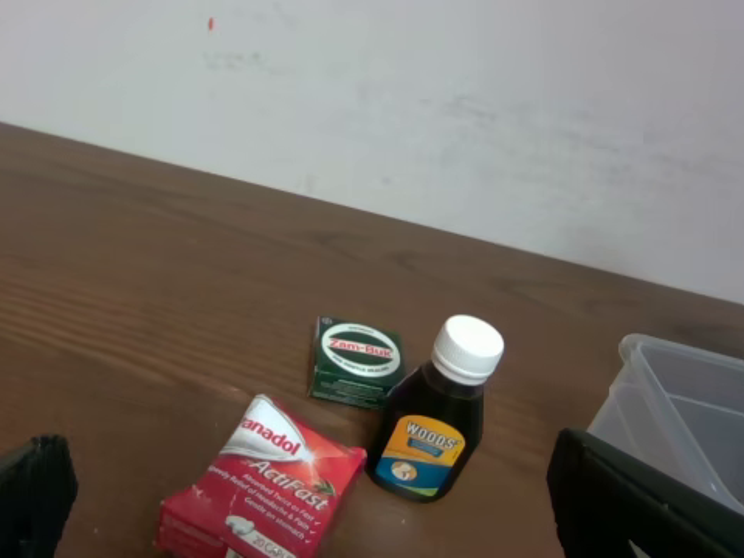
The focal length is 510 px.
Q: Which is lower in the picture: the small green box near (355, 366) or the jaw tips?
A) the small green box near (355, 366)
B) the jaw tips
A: B
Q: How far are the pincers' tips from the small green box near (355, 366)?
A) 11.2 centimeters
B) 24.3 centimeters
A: B
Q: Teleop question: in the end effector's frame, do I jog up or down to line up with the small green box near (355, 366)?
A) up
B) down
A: B
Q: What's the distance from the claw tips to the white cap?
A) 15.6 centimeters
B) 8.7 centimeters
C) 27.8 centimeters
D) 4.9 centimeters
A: A
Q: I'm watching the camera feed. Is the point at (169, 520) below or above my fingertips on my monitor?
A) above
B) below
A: B
